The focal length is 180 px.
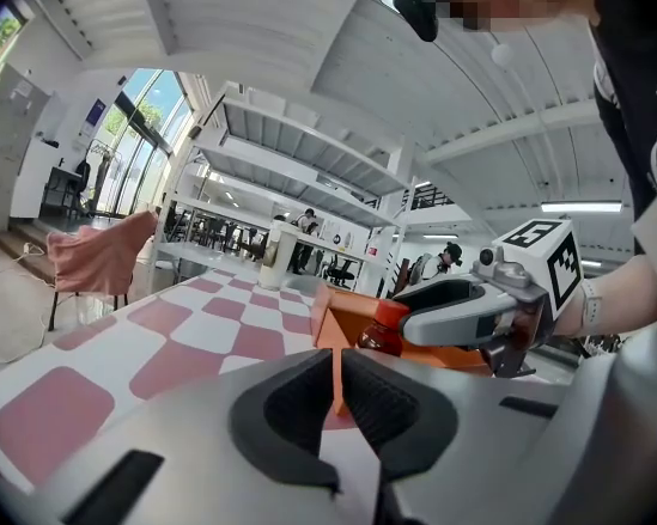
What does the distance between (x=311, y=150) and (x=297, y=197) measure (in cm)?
51.3

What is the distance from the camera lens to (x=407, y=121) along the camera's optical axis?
1.856 metres

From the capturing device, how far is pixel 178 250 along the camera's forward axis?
1088 mm

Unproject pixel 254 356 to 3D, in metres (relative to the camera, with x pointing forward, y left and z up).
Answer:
(0.183, 0.084, -0.107)

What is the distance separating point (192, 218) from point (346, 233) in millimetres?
3644

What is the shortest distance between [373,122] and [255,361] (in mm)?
2711

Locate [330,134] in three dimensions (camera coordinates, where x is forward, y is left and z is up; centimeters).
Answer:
(632.8, -6.5, 511.9)

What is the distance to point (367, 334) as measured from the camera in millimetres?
160

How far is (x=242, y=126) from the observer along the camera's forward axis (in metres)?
1.357

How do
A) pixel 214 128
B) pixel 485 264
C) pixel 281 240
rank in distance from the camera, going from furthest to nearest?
pixel 214 128
pixel 281 240
pixel 485 264

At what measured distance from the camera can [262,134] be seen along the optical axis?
1448mm

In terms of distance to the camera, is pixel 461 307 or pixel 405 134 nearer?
pixel 461 307

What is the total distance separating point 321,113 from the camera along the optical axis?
1867 millimetres

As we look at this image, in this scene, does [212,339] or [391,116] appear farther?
[391,116]

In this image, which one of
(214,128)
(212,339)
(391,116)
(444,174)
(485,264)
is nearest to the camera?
(485,264)

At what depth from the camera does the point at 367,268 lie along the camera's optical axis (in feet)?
7.061

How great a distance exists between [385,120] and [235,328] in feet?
9.137

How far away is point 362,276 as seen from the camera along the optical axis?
2191mm

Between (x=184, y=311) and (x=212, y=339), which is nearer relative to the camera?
(x=212, y=339)

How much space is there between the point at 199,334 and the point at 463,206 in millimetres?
4029

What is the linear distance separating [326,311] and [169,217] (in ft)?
16.011

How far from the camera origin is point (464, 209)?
2.970 m

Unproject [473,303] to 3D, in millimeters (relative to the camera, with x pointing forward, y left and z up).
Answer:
(123, -119, -34)
